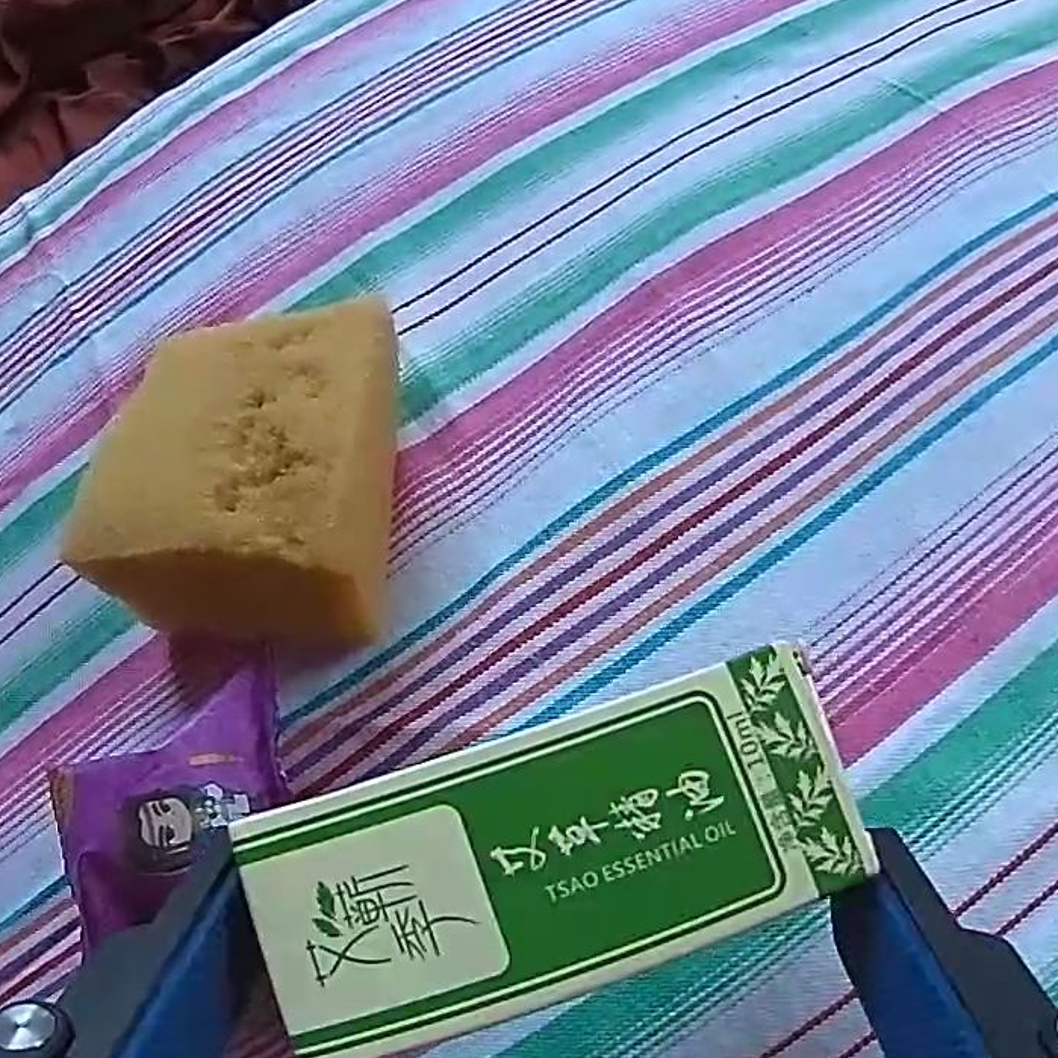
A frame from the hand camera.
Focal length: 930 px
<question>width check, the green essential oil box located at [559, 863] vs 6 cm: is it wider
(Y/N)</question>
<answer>N</answer>
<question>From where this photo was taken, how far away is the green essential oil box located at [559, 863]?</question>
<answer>around 10 cm</answer>
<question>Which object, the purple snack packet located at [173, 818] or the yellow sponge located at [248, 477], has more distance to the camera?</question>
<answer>the yellow sponge</answer>
